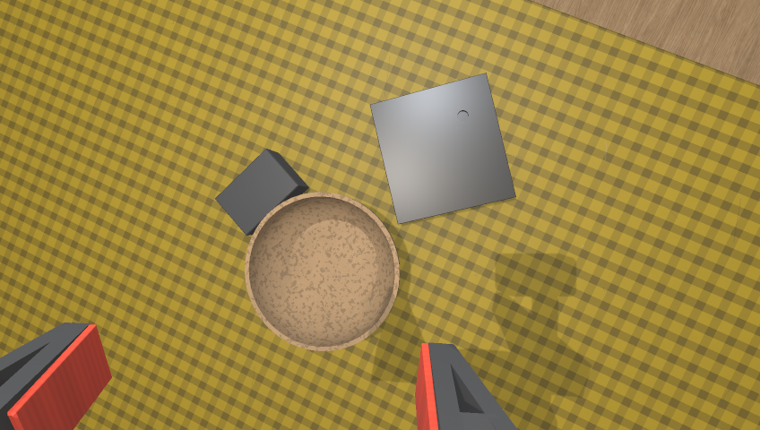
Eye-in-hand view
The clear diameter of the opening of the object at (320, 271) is 12.2 centimetres.
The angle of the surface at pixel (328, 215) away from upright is 46 degrees.
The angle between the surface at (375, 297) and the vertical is 41 degrees.
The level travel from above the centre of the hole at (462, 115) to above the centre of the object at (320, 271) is 17.3 centimetres.
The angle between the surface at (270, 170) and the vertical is 90 degrees.
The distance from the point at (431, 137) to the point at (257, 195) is 15.9 centimetres.
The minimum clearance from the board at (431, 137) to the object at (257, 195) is 7.5 centimetres.
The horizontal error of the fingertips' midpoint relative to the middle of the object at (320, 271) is 6.3 centimetres.
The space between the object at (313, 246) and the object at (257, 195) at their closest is 0.8 centimetres.
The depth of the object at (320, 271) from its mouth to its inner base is 4.3 centimetres.
